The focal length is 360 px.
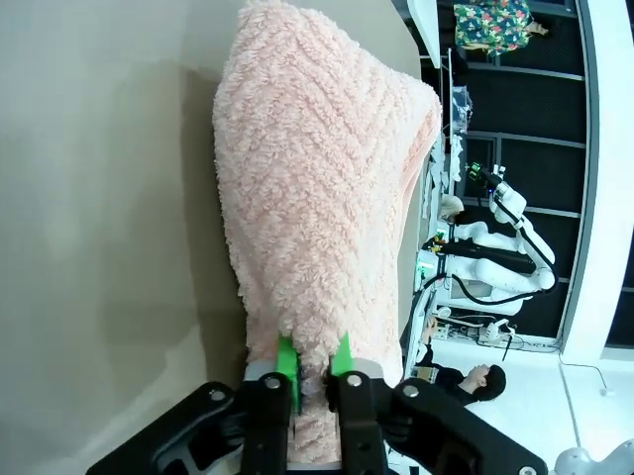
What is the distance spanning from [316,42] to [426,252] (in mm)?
1712

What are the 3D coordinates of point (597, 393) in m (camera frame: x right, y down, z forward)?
(3.206, 1.709, 2.915)

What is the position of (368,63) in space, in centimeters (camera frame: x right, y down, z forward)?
(2.3, -7.9, 14.4)

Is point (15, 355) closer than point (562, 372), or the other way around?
point (15, 355)

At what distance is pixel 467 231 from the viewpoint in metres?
2.287

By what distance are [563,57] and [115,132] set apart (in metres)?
4.472

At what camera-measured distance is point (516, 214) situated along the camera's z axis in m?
1.510

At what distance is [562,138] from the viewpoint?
3206 millimetres

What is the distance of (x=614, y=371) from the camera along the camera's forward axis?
3.123m

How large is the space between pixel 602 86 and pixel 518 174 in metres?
1.483

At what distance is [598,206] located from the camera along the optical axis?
3023mm

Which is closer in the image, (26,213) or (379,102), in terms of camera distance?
(26,213)

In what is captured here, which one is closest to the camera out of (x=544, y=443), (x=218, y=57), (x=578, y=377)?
(x=218, y=57)

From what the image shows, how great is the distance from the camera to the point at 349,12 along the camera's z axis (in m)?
0.275

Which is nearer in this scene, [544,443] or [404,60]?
[404,60]

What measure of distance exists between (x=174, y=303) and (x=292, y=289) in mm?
51

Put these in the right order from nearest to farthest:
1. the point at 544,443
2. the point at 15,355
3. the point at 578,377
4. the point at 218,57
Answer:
the point at 15,355
the point at 218,57
the point at 544,443
the point at 578,377

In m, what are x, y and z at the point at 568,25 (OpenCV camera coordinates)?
(2.842, -2.460, 2.770)

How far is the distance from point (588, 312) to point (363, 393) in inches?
179.89

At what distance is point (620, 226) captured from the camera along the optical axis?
115.82 inches

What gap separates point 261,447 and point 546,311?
4720 mm

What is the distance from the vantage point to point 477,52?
333.0cm

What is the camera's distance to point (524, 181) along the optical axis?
3529 millimetres
